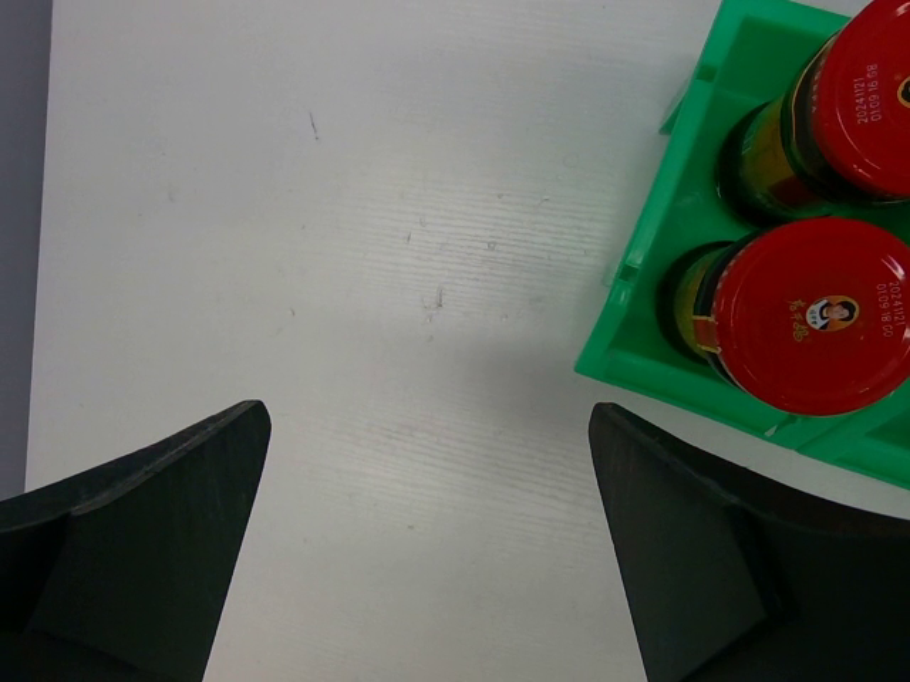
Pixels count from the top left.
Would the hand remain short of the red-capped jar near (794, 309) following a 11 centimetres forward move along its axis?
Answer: No
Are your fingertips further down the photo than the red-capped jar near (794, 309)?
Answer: Yes
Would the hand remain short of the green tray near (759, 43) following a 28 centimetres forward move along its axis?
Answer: No
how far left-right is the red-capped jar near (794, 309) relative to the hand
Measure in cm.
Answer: Right 11.9 centimetres
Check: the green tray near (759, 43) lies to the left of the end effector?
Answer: No
